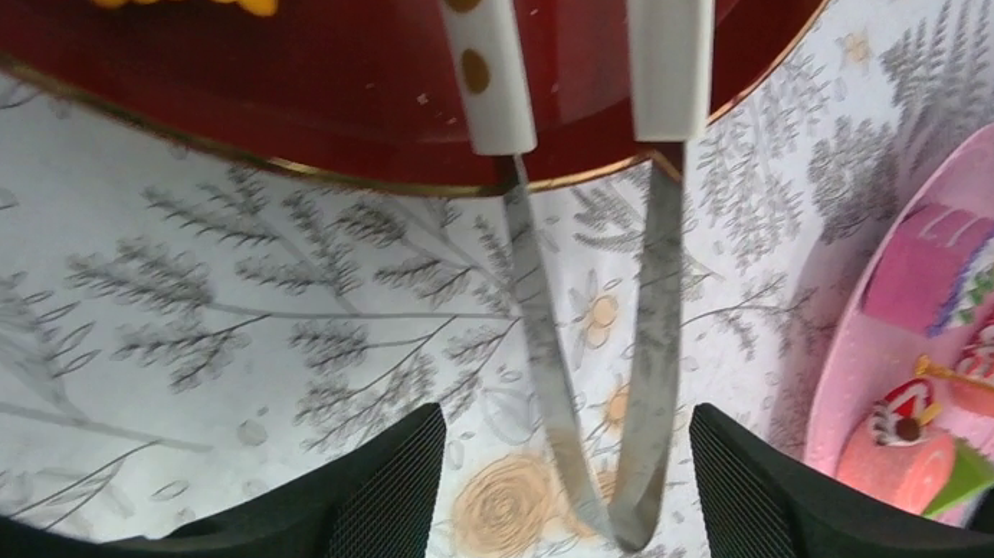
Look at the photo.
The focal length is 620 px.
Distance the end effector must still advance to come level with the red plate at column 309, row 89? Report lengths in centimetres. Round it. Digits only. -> 4
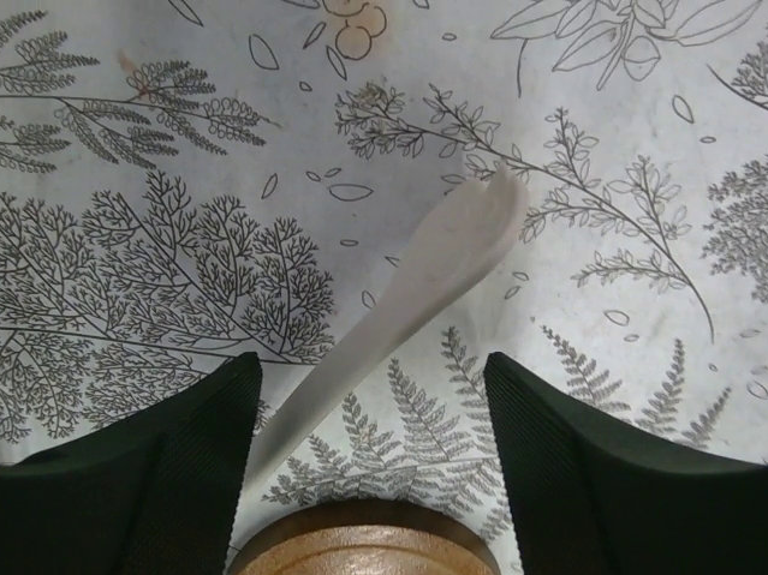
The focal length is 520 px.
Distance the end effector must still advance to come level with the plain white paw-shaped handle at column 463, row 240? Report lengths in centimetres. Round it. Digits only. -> 2
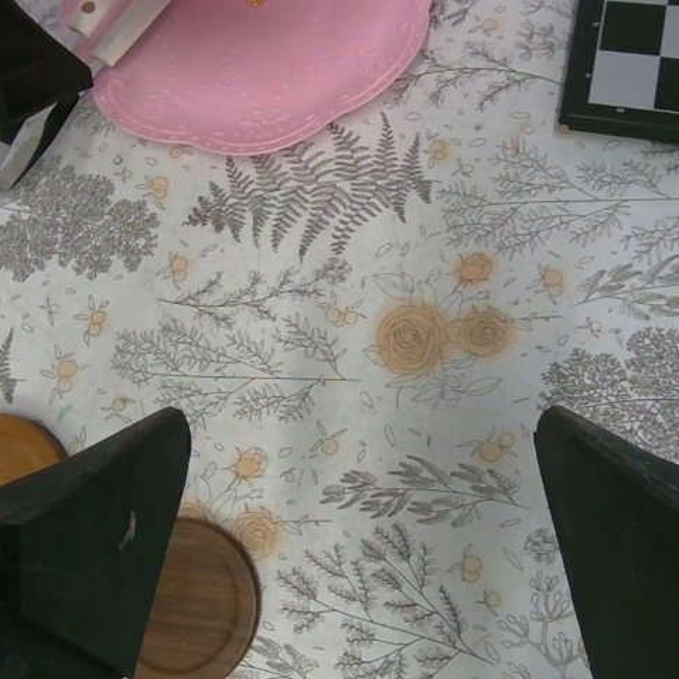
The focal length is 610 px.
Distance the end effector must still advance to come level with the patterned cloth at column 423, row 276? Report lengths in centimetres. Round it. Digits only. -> 18
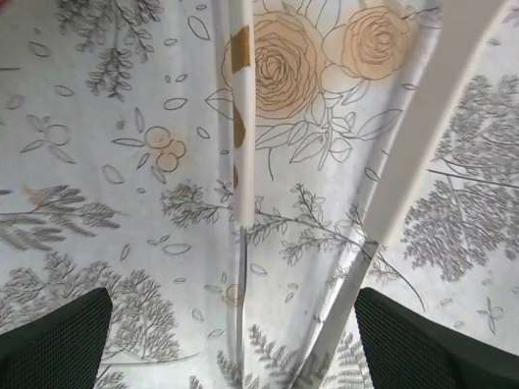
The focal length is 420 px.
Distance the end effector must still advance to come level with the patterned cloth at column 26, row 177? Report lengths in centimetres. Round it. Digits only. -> 4
